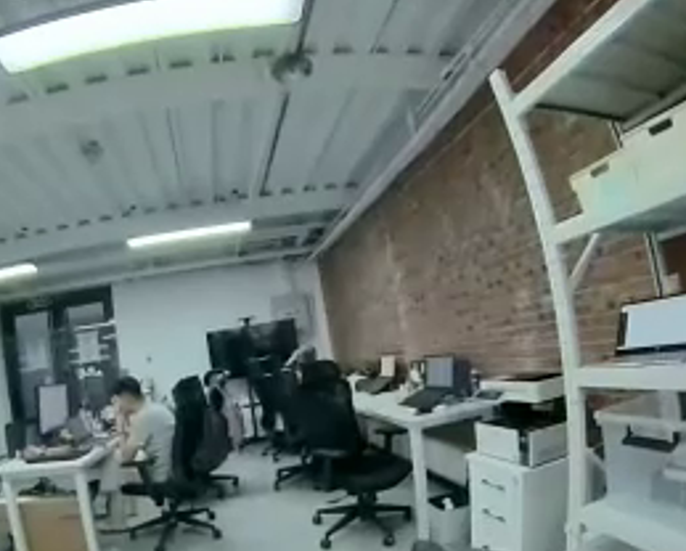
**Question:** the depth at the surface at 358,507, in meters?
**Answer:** 2.35 m.

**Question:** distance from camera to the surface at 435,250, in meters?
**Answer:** 3.10 m.

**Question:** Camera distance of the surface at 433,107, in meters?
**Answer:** 2.69 m.

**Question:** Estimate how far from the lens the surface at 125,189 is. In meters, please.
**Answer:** 3.26 m.

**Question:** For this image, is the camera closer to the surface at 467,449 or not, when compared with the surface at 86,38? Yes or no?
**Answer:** No.

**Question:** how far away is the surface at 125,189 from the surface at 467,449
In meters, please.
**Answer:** 3.52 m.

